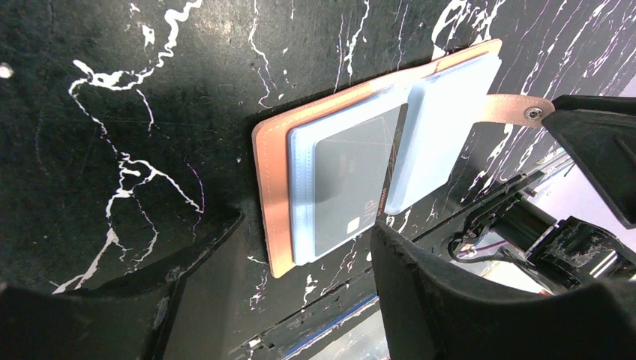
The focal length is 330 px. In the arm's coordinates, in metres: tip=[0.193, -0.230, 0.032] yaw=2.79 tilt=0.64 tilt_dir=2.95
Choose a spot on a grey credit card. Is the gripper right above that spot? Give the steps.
Grey credit card: at (354, 151)
Where the gripper would land: (296, 210)
Error right in the image ≈ 0.032 m
Error up in the image ≈ 0.020 m
Image right, in the arm's axes = (cos(yaw), sin(yaw)) = (cos(2.79), sin(2.79)) = (-0.939, 0.344)
Image up, in the arm's axes = (-sin(yaw), cos(yaw)) = (-0.344, -0.939)
Move = error right × image right + error up × image up = 0.032 × (-0.939, 0.344) + 0.020 × (-0.344, -0.939) = (-0.037, -0.008) m
Goal = tip + move = (0.193, -0.230) + (-0.037, -0.008) = (0.156, -0.238) m
Length of the move = √((-0.037)² + (-0.008)²) = 0.038 m
Lined up (within 0.02 m)? 0.038 ≥ 0.02, so no
